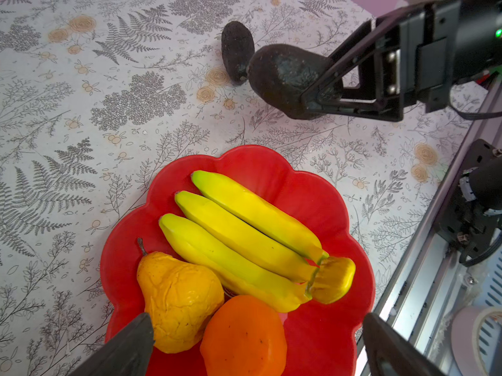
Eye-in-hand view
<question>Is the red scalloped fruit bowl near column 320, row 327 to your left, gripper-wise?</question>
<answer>no</answer>
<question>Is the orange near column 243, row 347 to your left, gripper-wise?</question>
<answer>yes</answer>
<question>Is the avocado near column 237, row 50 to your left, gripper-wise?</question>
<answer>yes</answer>
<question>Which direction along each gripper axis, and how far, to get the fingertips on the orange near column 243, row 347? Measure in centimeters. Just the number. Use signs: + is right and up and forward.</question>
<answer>[-1.4, -7.9, 3.3]</answer>
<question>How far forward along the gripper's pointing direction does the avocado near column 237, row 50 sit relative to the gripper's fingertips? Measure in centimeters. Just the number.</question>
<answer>29.8</answer>
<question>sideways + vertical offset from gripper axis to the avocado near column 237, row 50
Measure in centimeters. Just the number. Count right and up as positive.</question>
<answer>[-3.6, 12.3]</answer>
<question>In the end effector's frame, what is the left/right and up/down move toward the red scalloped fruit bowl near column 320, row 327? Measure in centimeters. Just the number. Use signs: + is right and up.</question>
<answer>[5.7, -11.6]</answer>
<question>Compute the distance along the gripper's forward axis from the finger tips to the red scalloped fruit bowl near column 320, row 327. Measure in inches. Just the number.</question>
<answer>2.8</answer>
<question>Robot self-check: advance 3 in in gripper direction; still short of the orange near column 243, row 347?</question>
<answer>no</answer>
